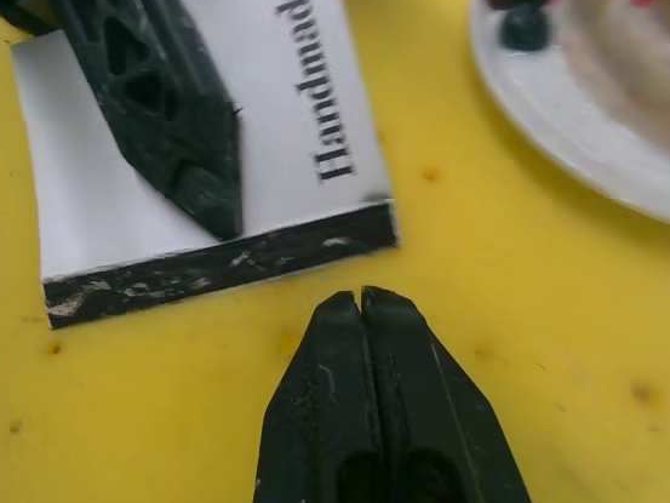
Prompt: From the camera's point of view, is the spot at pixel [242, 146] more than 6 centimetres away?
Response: yep

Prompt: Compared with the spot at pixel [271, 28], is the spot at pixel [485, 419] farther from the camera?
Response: nope

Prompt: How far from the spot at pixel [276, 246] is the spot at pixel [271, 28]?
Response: ~5.4 centimetres

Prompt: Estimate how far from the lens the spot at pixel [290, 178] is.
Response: ~11.3 centimetres

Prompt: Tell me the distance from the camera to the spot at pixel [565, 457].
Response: ~10.5 centimetres

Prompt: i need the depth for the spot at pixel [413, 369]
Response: ~6.9 centimetres

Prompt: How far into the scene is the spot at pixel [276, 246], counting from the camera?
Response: ~11.3 centimetres

